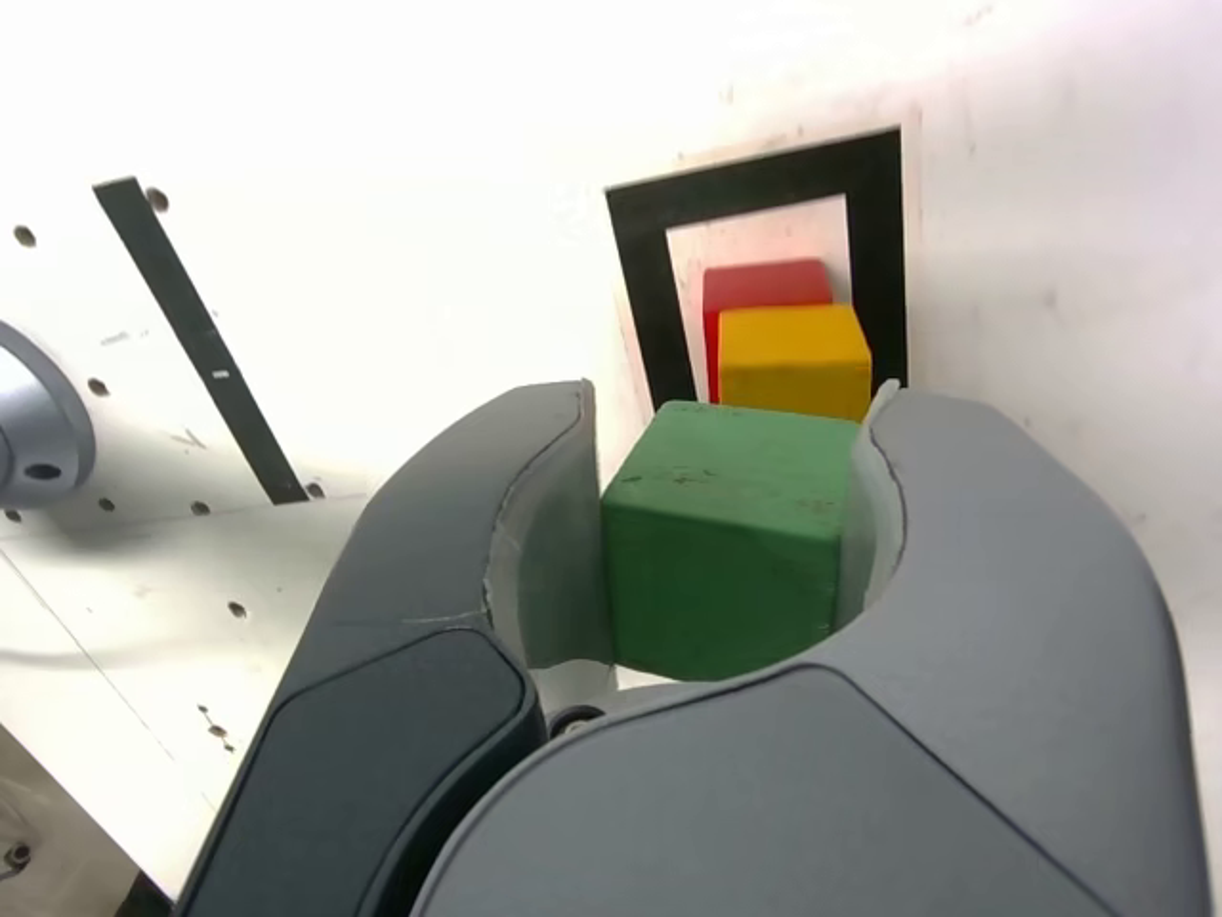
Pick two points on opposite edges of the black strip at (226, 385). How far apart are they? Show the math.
True size ≈ 14.8 cm
Endpoints: (112, 181), (291, 501)
Size in pixels = √((291 − 112)² + (501 − 181)²) = 367 px
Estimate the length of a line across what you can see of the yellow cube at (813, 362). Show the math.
True size ≈ 4.0 cm
Endpoints: (718, 362), (869, 362)
Size in pixels = 869 − 718 = 151 px
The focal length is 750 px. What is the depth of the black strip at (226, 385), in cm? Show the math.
Depth = focal length × true size ÷ size in pixels = 750 × 14.8 ÷ 367 = 30.2 cm
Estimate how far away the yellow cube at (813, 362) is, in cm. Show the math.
Depth = focal length × true size ÷ size in pixels = 750 × 4.0 ÷ 151 = 19.9 cm
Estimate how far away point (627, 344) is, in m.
0.287
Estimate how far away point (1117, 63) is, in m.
0.219
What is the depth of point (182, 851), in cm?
55.3
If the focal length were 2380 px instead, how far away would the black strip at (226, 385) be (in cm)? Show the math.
Depth = focal length × true size ÷ size in pixels = 2380 × 14.8 ÷ 367 = 96.0 cm
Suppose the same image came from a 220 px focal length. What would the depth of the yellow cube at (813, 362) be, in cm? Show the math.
Depth = focal length × true size ÷ size in pixels = 220 × 4.0 ÷ 151 = 5.8 cm
